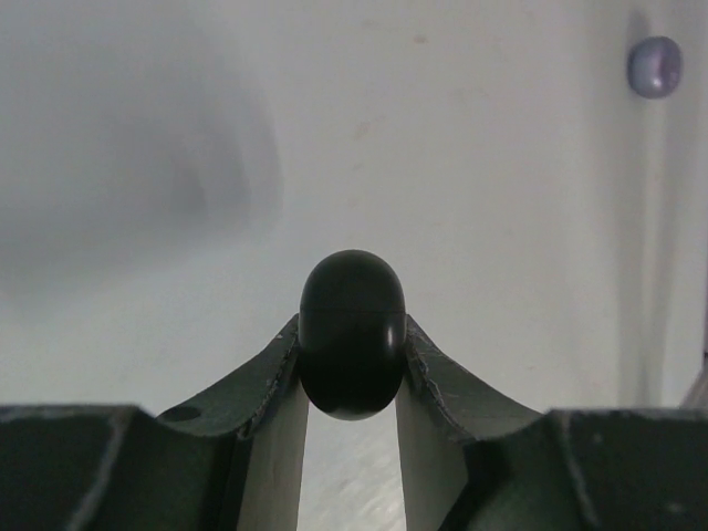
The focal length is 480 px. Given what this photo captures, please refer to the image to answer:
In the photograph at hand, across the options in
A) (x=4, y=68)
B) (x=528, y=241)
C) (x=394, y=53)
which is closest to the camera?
(x=4, y=68)

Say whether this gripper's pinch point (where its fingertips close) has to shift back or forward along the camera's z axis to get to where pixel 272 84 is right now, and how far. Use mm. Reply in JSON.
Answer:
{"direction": "forward", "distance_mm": 22}

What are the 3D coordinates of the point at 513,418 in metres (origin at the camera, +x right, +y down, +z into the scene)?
(0.024, 0.023, 0.072)

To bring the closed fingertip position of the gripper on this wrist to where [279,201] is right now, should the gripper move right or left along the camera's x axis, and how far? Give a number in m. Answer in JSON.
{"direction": "left", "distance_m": 0.028}

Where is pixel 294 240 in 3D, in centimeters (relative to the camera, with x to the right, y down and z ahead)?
(-2.3, -1.0, 18.4)

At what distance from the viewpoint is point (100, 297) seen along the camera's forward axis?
14.0cm

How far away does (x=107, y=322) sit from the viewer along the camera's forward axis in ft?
0.467

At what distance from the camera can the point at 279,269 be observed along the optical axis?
0.594 ft

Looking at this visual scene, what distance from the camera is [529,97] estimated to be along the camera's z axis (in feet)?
0.952

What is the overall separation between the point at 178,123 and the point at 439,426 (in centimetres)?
12.7

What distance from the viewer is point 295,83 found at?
0.178 metres

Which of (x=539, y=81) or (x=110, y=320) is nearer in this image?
(x=110, y=320)

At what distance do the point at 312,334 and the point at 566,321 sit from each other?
31.1 centimetres

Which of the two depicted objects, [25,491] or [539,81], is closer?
[25,491]

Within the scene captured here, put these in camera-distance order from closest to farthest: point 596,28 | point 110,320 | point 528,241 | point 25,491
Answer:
point 25,491, point 110,320, point 528,241, point 596,28

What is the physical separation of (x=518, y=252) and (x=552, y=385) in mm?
121

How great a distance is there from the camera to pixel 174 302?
0.509 feet

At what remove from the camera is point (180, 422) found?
0.070 meters

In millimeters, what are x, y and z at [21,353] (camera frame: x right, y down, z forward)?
(-90, 24, 129)

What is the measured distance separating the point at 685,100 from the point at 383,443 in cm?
51.4

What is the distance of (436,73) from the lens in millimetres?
230

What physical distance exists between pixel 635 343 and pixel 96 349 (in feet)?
1.629

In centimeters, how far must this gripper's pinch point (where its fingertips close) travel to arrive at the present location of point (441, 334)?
11.7

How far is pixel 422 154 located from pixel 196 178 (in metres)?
0.114

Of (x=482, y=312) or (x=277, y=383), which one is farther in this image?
(x=482, y=312)

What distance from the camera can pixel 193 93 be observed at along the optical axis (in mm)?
152

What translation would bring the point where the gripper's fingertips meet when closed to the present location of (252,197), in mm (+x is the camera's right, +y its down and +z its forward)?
(-36, -43, 21)
